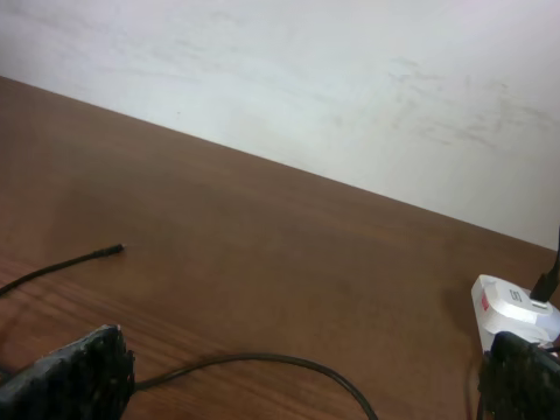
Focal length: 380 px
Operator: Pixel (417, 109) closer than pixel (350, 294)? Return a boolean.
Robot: False
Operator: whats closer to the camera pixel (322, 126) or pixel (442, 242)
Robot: pixel (442, 242)
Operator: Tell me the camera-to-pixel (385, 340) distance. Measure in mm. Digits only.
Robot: 339
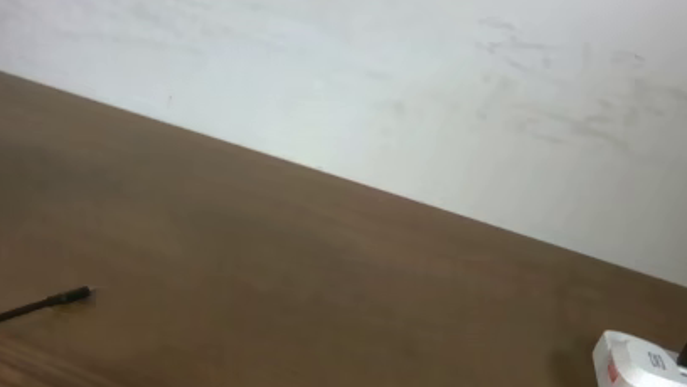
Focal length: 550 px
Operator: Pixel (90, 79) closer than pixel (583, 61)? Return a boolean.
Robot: False
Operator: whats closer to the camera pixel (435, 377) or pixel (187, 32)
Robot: pixel (435, 377)
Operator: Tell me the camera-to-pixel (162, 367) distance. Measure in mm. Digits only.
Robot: 326
